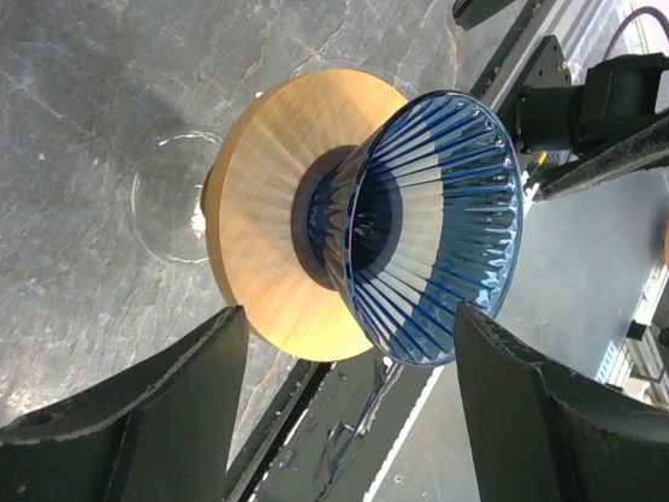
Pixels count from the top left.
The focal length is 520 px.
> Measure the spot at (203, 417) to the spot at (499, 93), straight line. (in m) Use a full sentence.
In the real scene, the spot at (203, 417) and the spot at (499, 93) are separated by 0.482 metres, point to point.
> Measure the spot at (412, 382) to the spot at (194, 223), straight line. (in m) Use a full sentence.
In the real scene, the spot at (412, 382) and the spot at (194, 223) are separated by 0.260 metres, point to point.
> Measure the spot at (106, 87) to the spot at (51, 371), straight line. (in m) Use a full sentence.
In the real scene, the spot at (106, 87) and the spot at (51, 371) are separated by 0.157 metres, point to point.
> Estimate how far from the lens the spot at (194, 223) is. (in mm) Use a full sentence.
Along the camera's viewing axis, the spot at (194, 223) is 328 millimetres out.
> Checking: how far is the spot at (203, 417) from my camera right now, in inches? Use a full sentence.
The camera is separated from the spot at (203, 417) by 4.1 inches.
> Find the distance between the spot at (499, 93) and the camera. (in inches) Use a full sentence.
Relative to the camera, the spot at (499, 93) sits at a depth of 19.9 inches.
